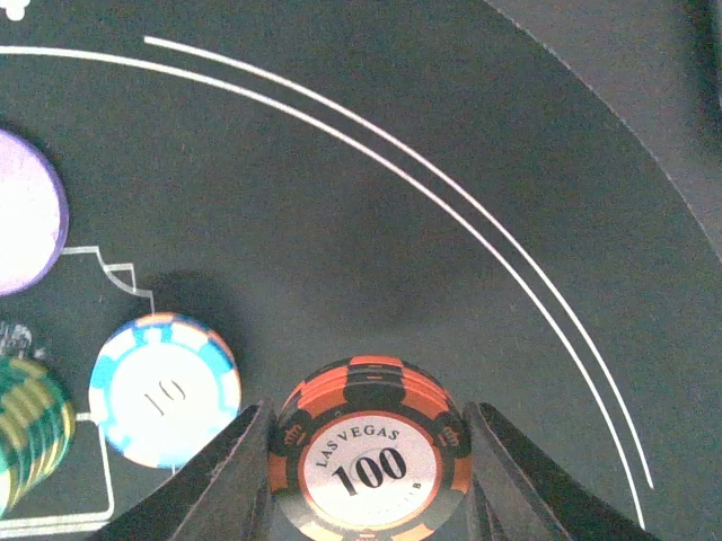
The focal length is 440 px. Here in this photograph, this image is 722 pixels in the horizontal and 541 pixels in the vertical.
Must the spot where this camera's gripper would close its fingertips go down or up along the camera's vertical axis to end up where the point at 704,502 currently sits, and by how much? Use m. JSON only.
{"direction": "down", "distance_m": 0.041}

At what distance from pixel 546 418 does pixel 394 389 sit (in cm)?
8.1

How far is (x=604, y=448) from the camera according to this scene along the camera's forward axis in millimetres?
137

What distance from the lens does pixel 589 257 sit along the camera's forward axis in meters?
0.130

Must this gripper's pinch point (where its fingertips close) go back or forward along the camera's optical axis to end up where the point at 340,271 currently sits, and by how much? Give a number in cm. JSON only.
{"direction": "forward", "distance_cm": 3.3}

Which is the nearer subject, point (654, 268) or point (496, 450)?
point (496, 450)

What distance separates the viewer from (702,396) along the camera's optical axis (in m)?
0.137

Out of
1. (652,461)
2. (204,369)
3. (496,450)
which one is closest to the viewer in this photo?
(496,450)

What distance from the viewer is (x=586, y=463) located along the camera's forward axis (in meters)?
0.138

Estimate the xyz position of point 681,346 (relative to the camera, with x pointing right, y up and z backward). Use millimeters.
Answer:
(100, -23, -135)

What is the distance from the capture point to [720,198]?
131 millimetres

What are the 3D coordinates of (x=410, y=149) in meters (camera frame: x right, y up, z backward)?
(0.015, 0.035, -0.125)

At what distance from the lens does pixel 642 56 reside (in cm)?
12.6

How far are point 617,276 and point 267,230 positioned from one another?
105 millimetres

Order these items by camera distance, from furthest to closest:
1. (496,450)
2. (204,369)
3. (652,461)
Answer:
(652,461)
(204,369)
(496,450)

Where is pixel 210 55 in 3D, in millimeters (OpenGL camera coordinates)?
(-40, 60, -121)

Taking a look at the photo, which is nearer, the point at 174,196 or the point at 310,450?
the point at 310,450

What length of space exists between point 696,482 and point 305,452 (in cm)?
14.0

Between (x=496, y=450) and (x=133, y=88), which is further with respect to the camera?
(x=133, y=88)

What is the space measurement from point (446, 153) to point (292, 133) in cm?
4.4

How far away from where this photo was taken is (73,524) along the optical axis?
0.135 m

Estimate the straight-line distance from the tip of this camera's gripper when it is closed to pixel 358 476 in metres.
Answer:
0.015

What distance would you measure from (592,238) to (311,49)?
0.320ft

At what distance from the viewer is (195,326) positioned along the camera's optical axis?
0.118 meters

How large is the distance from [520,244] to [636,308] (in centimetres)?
4.2

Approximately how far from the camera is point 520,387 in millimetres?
134

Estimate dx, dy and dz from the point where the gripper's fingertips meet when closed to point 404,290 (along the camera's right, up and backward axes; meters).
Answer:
(0.011, 0.028, -0.034)
